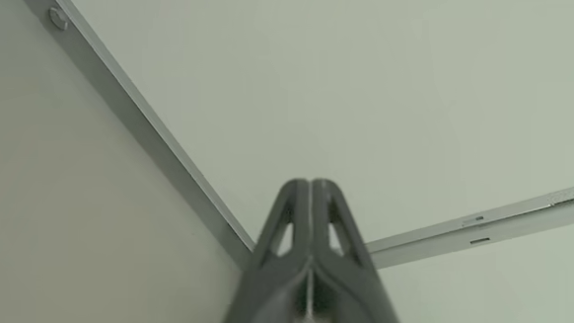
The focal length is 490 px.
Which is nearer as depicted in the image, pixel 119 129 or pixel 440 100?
pixel 440 100

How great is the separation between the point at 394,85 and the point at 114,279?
18.83 inches

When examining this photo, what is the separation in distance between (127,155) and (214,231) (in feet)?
0.78

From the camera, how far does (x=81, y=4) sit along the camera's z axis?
2.158 ft

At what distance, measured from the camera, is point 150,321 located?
0.71 meters

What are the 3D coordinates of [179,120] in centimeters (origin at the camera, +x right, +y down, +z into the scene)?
(-16.5, -6.5, 75.8)

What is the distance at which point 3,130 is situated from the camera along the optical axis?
0.59 m

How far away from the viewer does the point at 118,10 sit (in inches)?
25.88

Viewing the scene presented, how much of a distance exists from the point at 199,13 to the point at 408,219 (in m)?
0.48

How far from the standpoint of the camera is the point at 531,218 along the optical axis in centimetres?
81.4

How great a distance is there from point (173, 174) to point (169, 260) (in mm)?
157

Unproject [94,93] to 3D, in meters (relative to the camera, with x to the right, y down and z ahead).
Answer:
(-0.304, -0.108, 0.770)

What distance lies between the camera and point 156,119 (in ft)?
2.50

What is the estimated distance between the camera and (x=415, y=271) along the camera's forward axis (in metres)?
0.90

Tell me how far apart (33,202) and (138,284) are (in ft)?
0.66

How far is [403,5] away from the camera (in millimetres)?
617

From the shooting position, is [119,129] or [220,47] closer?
[220,47]

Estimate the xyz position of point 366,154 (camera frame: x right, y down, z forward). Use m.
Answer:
(0.127, -0.011, 0.765)

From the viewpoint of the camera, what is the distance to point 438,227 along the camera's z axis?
33.30 inches

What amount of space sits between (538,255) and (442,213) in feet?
0.65
